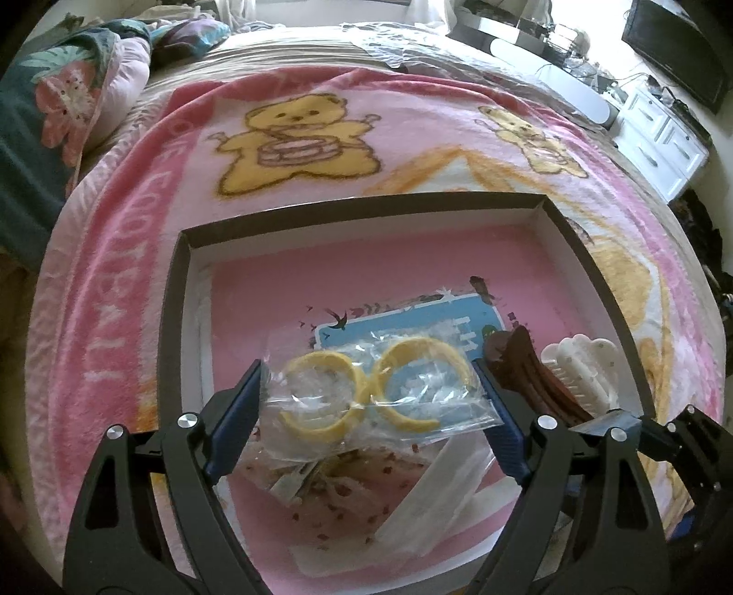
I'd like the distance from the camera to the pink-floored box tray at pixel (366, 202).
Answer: 0.184 metres from the camera.
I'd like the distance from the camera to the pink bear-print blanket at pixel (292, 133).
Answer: 0.277 metres from the camera.
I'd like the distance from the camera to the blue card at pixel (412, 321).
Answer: 0.173 metres from the camera.
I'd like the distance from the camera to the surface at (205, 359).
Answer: 0.148 metres from the camera.
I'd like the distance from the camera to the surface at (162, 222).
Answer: 0.199 metres from the camera.
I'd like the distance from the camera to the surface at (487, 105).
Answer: 0.404 metres from the camera.
